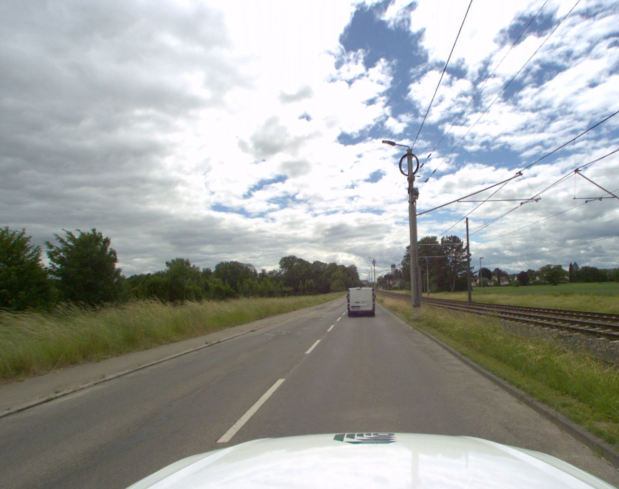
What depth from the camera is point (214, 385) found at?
690cm

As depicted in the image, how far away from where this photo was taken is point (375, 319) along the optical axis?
22.1 metres

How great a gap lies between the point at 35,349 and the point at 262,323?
14.3m

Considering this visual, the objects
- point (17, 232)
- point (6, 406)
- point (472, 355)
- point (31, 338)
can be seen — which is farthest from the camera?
point (17, 232)

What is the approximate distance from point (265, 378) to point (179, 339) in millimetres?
8366

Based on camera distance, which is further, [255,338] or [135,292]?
[135,292]

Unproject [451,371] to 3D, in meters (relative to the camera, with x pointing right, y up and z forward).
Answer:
(2.75, -2.42, 6.67)

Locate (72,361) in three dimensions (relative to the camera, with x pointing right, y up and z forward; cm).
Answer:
(-571, -289, 970)

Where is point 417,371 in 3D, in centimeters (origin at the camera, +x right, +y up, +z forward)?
(211, -244, 678)

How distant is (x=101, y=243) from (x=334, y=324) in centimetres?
1186

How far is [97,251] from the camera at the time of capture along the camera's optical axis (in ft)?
62.4

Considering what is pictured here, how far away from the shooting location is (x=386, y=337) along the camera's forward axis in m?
12.8

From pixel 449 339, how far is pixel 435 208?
940 centimetres

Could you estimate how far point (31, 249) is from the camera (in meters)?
18.0

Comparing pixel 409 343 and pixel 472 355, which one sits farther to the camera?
pixel 409 343

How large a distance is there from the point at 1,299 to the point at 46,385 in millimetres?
11366

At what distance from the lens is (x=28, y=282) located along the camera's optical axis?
1724 cm

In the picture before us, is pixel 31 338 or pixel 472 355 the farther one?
pixel 31 338

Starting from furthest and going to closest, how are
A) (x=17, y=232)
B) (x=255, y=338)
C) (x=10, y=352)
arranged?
1. (x=17, y=232)
2. (x=255, y=338)
3. (x=10, y=352)

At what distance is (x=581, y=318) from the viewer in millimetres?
16031

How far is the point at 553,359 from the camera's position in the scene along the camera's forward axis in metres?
5.29

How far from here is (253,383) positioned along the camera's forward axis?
6692mm

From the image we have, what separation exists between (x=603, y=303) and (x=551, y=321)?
963cm
